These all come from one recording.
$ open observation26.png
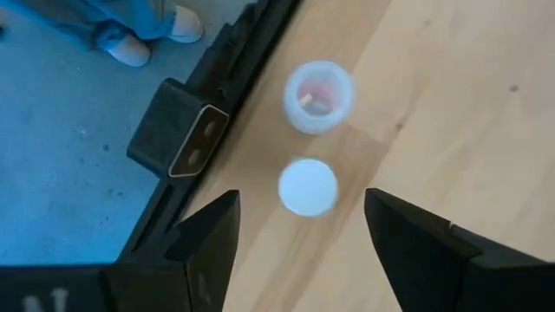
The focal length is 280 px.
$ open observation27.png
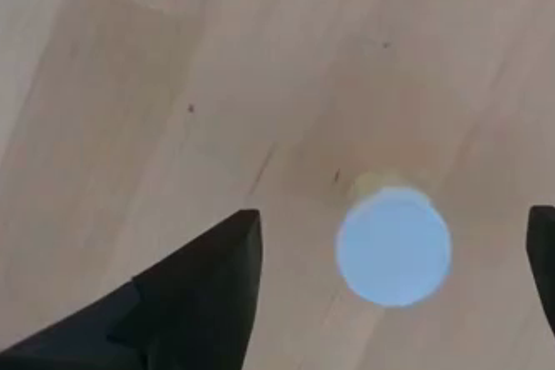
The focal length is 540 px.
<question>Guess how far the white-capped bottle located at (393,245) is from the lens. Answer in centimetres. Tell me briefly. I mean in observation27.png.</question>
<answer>Close to 12 centimeters.</answer>
